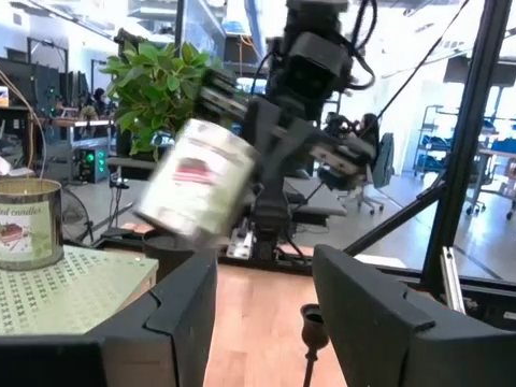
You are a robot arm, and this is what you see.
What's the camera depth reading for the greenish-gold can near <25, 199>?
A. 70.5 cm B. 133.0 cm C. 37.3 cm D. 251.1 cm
C
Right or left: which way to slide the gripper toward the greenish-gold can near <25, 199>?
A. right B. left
B
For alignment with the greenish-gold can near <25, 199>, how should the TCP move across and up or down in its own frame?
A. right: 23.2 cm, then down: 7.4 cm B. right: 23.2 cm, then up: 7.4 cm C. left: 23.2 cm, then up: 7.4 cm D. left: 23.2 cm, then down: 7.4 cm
D
